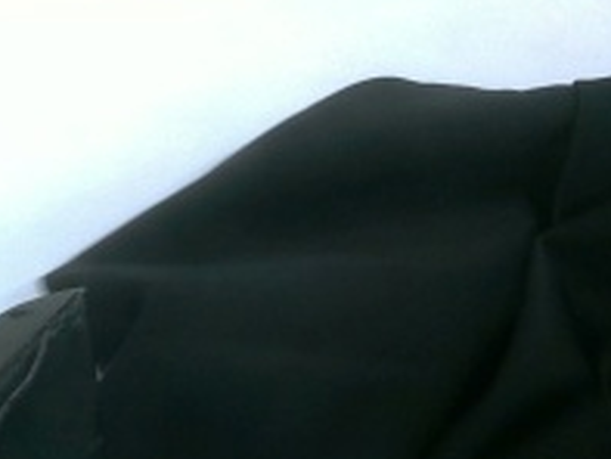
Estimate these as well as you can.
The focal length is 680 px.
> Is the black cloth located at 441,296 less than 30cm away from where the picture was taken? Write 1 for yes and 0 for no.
1
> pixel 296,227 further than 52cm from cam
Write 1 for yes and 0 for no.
0
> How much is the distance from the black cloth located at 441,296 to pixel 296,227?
5.2cm
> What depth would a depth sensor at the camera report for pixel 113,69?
26.0cm
